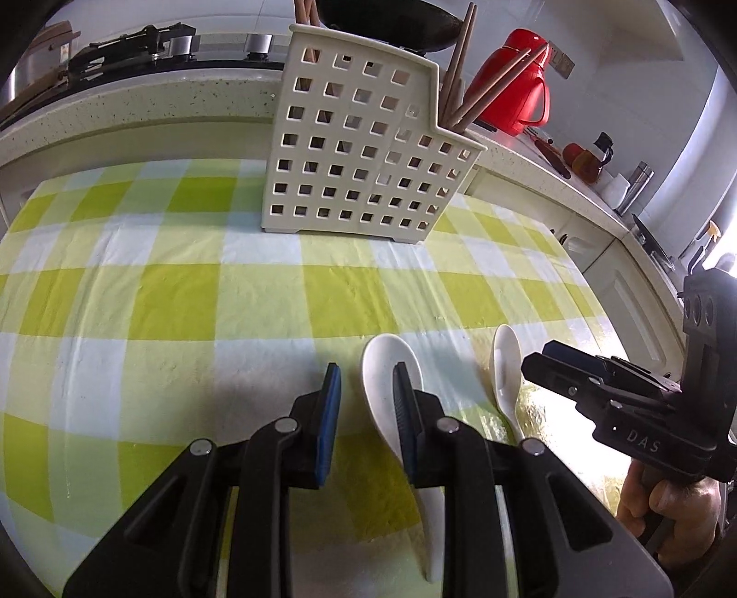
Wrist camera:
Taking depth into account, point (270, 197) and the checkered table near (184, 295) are eight centimetres apart.
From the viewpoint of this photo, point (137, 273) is fourteen centimetres away.
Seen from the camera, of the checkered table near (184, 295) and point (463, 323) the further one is point (463, 323).
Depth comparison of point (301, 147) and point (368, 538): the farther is point (301, 147).
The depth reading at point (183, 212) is nineteen centimetres.
